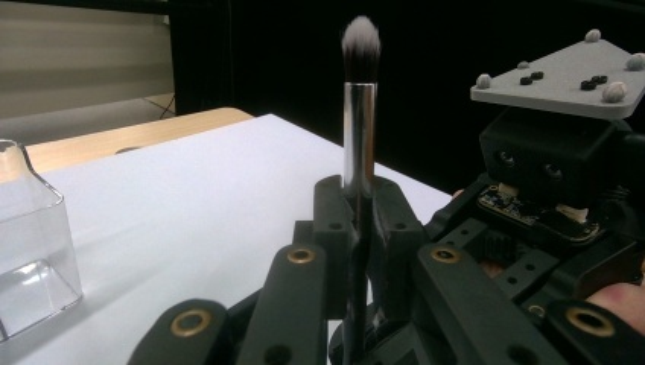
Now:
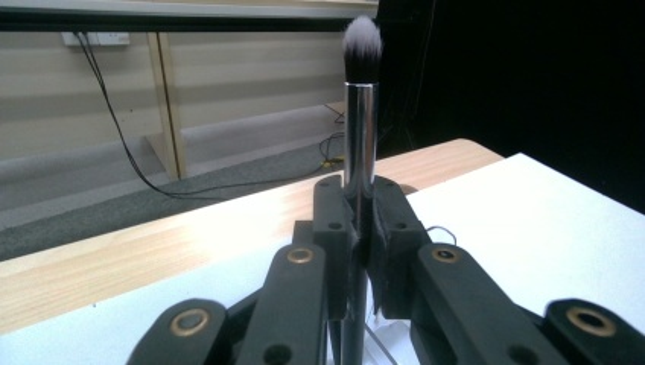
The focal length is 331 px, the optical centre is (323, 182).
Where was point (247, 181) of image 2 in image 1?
hidden
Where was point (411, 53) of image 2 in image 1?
[216, 40]
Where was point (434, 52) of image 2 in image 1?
[238, 39]
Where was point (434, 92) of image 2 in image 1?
[245, 77]
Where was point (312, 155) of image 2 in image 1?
hidden
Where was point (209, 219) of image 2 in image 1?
out of view
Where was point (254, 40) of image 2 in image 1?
[17, 18]
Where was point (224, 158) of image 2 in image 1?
hidden
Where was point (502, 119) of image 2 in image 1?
[302, 98]
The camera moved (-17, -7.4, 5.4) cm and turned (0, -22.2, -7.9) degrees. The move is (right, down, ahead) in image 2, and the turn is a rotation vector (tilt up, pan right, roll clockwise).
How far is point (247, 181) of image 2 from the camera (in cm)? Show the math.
Match in image 1: hidden, so can't triangulate
Estimated depth ≈ 154.6 cm
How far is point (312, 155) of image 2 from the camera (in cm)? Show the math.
Match in image 1: hidden, so can't triangulate
Estimated depth ≈ 181.3 cm
